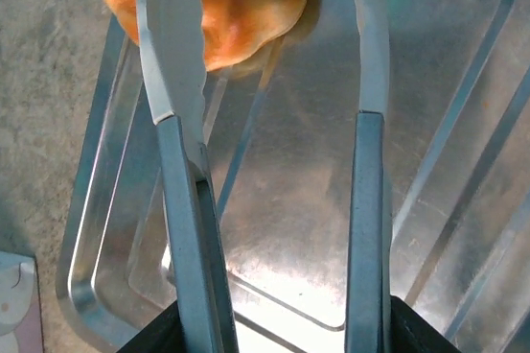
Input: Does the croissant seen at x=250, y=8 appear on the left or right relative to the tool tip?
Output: Left, judging by the image.
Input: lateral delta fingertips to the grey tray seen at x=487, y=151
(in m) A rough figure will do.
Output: Should be 0.09 meters right.
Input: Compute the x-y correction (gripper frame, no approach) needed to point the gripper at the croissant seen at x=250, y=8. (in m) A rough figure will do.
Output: It's 0.02 meters left and 0.07 meters up.
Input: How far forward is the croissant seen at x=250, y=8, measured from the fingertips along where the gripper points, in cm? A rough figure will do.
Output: Something like 10 centimeters.
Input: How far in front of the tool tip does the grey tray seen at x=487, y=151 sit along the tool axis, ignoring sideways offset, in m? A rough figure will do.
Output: Around 0.08 meters forward.
